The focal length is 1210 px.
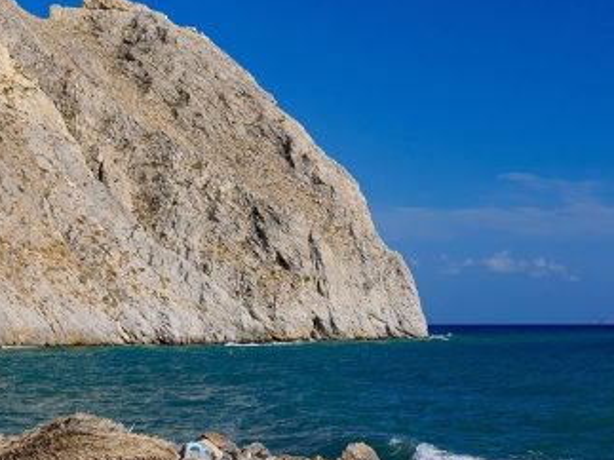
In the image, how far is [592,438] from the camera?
42.8 m

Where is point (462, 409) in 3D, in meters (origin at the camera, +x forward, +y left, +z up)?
(52.69, -6.59, -7.69)

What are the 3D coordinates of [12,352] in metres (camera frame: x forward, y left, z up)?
(76.24, 18.87, -7.87)

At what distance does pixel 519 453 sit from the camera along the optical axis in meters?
38.5

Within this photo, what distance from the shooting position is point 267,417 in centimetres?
4587

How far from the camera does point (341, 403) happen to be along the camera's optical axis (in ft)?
172

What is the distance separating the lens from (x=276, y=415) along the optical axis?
4669 cm

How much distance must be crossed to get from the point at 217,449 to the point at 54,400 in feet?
51.9

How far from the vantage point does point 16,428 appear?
3653 centimetres

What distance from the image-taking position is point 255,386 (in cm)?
5964

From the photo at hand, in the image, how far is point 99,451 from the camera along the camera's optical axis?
42.2 feet

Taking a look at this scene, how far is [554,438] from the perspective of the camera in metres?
43.0

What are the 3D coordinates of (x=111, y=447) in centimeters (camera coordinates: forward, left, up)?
(1292, 211, -235)

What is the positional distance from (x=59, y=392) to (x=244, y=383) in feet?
45.3
